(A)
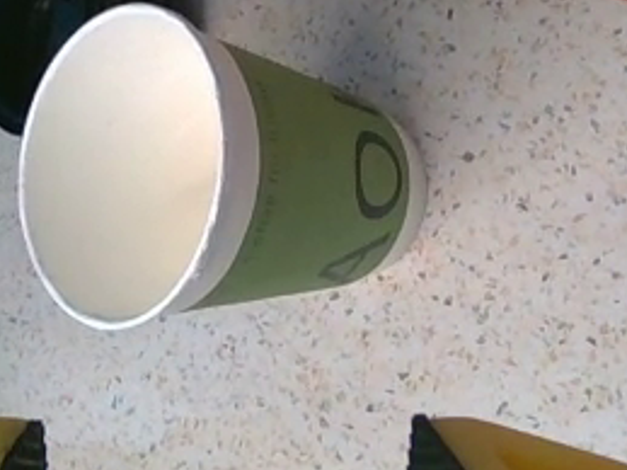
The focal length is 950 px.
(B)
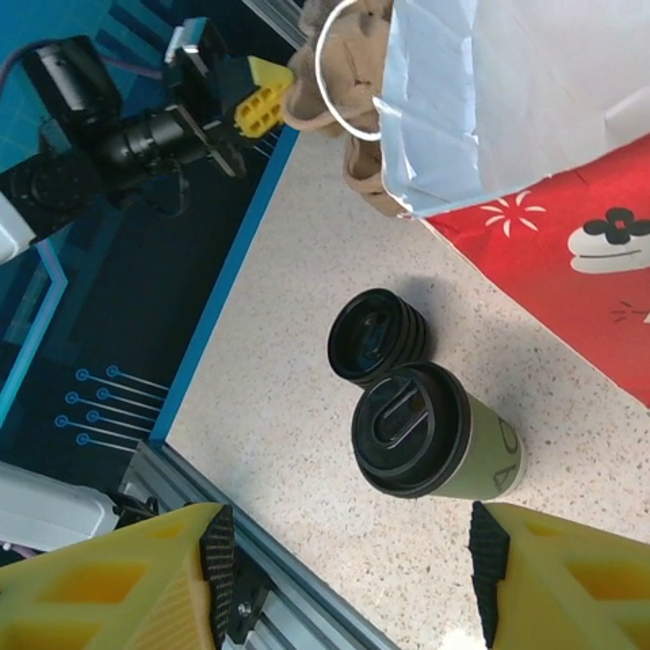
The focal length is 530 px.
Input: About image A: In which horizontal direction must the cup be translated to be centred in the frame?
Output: right
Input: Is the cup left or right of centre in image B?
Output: right
